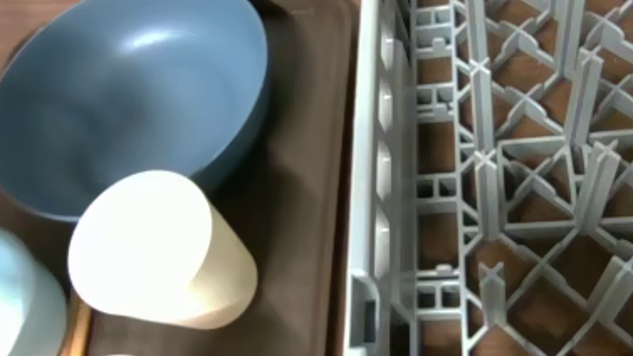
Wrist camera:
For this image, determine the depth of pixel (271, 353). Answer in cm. Looks like 32.0 cm.
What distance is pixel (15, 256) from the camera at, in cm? Somewhere near 35.8 cm.
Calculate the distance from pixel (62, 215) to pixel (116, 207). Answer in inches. I'd say 3.5 in.
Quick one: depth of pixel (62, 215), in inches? 14.3 in or so.
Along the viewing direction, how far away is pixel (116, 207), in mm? I'd say 294 mm.
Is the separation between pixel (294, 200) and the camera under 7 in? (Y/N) N
